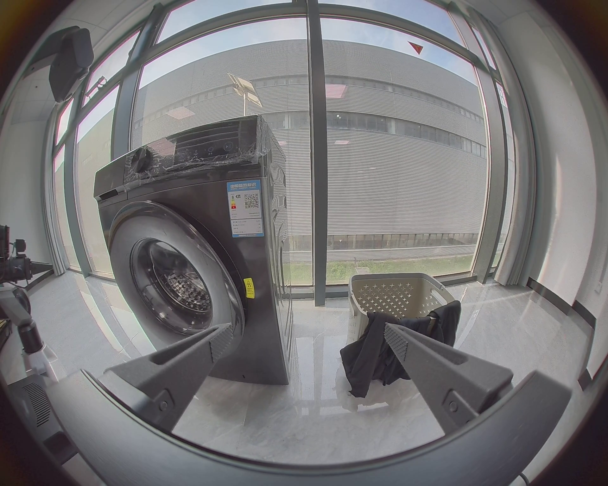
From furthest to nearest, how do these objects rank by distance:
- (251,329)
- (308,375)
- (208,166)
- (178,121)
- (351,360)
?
(178,121) → (308,375) → (351,360) → (251,329) → (208,166)

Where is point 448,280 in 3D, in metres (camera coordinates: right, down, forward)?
(1.157, 0.296, 1.039)

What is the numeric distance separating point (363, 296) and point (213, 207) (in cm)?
64.5

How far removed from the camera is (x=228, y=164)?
10.36 inches

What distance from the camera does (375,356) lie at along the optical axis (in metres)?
0.39

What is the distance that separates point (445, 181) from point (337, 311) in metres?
1.14

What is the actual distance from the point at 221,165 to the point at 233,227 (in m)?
0.12

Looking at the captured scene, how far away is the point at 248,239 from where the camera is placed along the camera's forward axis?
31.5cm

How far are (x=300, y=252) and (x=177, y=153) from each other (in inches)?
32.50

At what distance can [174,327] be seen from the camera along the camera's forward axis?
1.319 feet

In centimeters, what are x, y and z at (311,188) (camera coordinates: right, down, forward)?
(3.8, -30.7, 88.9)

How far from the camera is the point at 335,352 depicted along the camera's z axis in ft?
2.13

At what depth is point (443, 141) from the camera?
782 millimetres

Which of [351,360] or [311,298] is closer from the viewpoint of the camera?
[351,360]

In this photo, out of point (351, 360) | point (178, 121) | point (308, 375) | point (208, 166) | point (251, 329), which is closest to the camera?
point (208, 166)

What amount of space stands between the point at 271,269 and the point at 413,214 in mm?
1022

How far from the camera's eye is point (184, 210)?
0.959 feet

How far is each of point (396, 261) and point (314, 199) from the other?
745 millimetres

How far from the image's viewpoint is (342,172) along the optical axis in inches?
34.65

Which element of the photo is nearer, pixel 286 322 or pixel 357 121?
pixel 286 322

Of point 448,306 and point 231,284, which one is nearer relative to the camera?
point 231,284

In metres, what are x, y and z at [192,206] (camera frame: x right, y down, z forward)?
(-0.227, -0.075, 0.290)

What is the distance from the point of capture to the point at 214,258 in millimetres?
272
